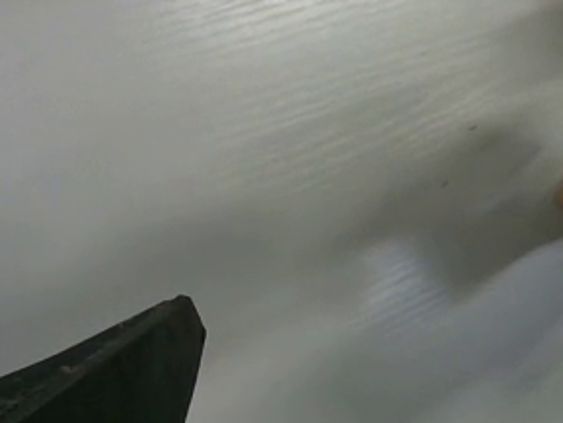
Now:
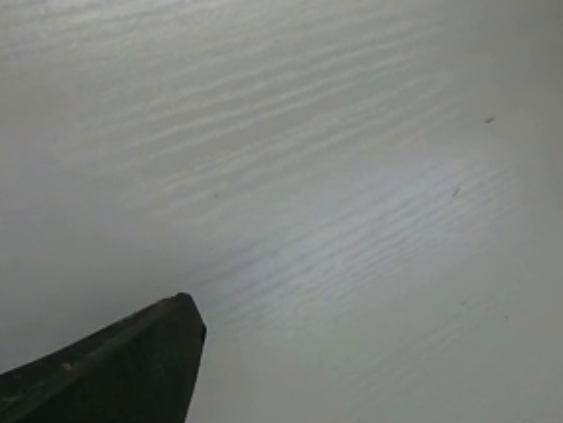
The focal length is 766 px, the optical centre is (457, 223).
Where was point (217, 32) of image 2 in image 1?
[249, 64]
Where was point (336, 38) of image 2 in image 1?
[340, 66]
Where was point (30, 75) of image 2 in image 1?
[120, 95]
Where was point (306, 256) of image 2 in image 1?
[318, 228]
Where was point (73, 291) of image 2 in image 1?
[147, 243]
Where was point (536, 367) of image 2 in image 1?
[521, 332]
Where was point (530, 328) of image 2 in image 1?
[514, 299]
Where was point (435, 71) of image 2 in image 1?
[423, 89]
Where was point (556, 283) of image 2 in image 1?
[537, 263]
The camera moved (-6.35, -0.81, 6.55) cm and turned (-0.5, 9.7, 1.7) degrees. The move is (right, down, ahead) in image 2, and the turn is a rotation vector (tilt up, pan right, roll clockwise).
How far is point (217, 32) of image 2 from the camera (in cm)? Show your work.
Same point in image 1: (249, 64)
Lens distortion: small
Without the rotation = (249, 64) rotated by (0.5, -9.7, -1.7) degrees = (96, 55)
Parallax in x = 96 - 217 = -121 px
Pixels from centre = 96 - 457 = -361 px
Depth = (focal length * move right - pixels from centre * move ahead) / parallax = (766 * (-6.35) - (-361) * 6.55) / (-121) = (-4864.1 - (-2364.55)) / (-121) = -2499.55 / (-121) = 20.7 cm
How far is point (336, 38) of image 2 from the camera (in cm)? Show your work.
Same point in image 1: (340, 66)
Lens distortion: small
Without the rotation = (340, 66) rotated by (0.5, -9.7, -1.7) degrees = (197, 58)
Parallax in x = 197 - 336 = -139 px
Pixels from centre = 197 - 457 = -260 px
Depth = (focal length * move right - pixels from centre * move ahead) / parallax = (766 * (-6.35) - (-260) * 6.55) / (-139) = (-4864.1 - (-1703)) / (-139) = -3161.1 / (-139) = 22.7 cm
